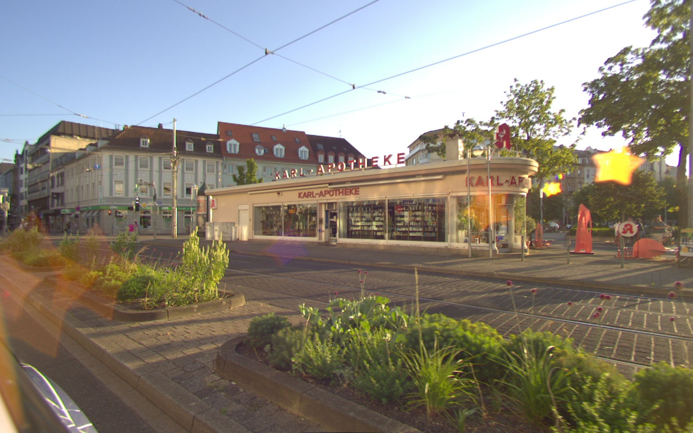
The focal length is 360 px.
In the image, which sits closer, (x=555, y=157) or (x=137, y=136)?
(x=555, y=157)

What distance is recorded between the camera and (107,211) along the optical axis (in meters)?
48.1

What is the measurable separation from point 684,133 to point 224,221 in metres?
26.5

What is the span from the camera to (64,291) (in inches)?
276

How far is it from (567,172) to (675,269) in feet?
38.1

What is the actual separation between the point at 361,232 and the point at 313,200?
1397 cm

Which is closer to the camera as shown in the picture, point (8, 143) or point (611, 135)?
point (611, 135)

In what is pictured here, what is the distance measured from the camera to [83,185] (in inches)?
2134

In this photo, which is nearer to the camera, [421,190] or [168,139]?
[421,190]

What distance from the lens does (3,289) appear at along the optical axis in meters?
8.09

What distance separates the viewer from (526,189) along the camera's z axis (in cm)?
1567

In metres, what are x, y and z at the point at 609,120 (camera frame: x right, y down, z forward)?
(9.48, -3.25, 12.72)

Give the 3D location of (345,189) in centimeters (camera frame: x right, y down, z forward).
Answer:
(23, -138, 2001)

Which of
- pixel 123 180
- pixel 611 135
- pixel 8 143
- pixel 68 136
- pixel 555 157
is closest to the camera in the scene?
pixel 611 135

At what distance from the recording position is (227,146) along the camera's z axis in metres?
55.5

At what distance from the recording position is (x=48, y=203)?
69.4 m

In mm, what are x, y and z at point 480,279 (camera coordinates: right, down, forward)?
(3676, 1638, 9474)

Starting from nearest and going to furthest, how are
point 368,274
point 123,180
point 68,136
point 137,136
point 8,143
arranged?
point 368,274 → point 8,143 → point 123,180 → point 137,136 → point 68,136

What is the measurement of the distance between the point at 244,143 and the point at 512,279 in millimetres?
54486

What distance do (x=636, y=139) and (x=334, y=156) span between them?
51778 mm

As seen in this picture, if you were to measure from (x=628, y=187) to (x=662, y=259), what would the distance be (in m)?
16.1

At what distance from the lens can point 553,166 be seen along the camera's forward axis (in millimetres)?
20308

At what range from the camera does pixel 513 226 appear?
53.1ft
